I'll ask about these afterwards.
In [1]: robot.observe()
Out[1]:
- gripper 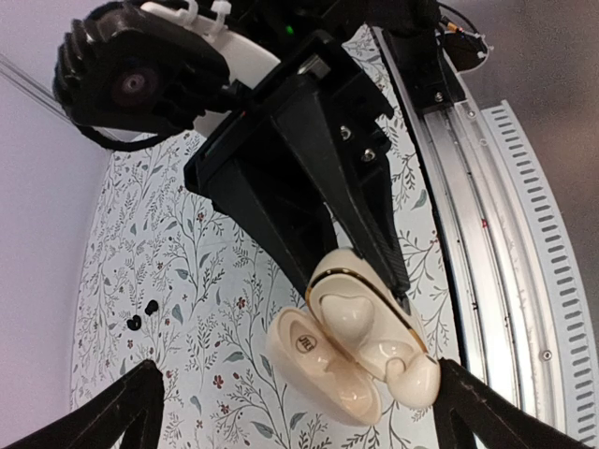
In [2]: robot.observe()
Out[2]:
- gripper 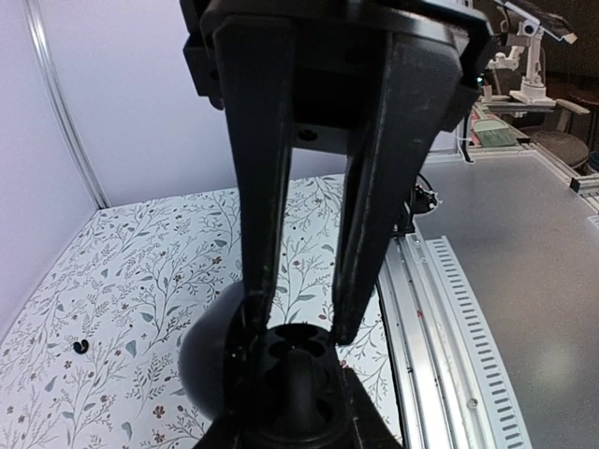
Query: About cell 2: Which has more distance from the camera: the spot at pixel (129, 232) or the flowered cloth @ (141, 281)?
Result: spot at pixel (129, 232)
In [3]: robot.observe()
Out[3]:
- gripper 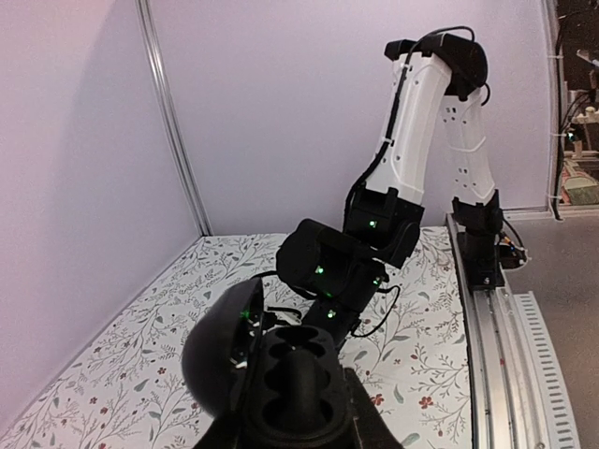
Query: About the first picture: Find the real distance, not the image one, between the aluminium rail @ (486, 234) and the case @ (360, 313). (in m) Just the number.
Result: 0.255
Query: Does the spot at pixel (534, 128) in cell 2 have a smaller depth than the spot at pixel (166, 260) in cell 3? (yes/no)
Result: No.
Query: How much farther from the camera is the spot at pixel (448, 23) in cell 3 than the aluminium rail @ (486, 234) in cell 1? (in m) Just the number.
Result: 0.286
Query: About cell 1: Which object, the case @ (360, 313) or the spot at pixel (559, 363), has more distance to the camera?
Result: spot at pixel (559, 363)
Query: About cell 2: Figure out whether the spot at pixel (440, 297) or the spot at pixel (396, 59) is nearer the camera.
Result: spot at pixel (396, 59)
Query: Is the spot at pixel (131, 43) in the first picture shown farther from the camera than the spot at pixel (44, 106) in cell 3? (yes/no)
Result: No.
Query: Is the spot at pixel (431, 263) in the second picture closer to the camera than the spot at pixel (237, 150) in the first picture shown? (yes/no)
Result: No.
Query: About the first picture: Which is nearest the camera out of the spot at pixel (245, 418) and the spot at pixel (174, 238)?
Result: spot at pixel (245, 418)
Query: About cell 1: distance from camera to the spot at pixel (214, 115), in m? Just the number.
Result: 0.139
